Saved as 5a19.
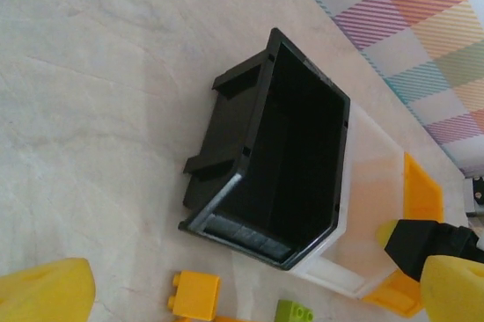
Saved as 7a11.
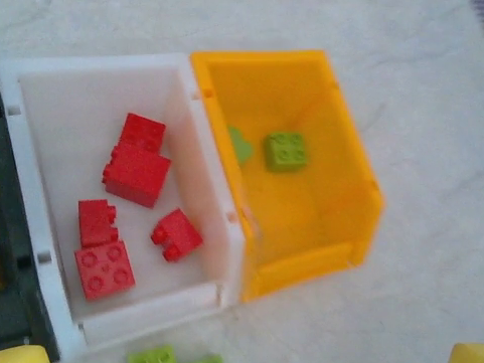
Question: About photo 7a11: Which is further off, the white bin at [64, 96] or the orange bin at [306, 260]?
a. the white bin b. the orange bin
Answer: b

